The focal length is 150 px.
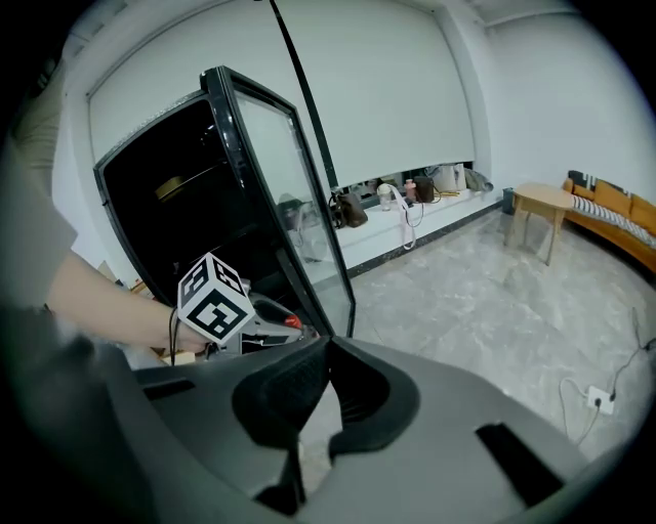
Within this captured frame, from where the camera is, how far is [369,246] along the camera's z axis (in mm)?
1107

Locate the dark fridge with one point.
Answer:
[173,215]

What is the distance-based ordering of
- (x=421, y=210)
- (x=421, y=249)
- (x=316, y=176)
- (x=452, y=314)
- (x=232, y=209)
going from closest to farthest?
(x=232, y=209) → (x=316, y=176) → (x=452, y=314) → (x=421, y=210) → (x=421, y=249)

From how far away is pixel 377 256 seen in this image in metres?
1.171

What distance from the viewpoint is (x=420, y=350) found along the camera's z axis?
603 millimetres

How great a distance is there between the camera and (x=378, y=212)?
1138 millimetres

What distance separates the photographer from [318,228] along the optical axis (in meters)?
0.590

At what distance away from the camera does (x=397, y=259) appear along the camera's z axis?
122.3cm

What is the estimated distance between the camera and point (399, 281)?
39.84 inches

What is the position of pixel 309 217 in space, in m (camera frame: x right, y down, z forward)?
(-0.071, -0.150, 0.518)

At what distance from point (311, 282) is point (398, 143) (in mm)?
1291

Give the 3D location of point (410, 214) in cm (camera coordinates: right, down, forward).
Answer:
(60.3, -35.2, 106.1)

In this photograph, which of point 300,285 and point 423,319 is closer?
point 300,285

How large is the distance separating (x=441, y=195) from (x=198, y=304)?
1543 mm

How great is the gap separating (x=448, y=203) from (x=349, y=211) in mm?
953

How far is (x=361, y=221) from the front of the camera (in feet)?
3.195

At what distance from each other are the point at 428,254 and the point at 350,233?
2.310ft

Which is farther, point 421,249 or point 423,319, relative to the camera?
point 421,249
